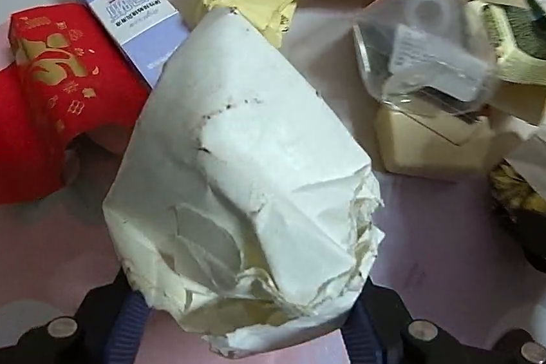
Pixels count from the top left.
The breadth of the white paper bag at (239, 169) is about 6.7 centimeters.
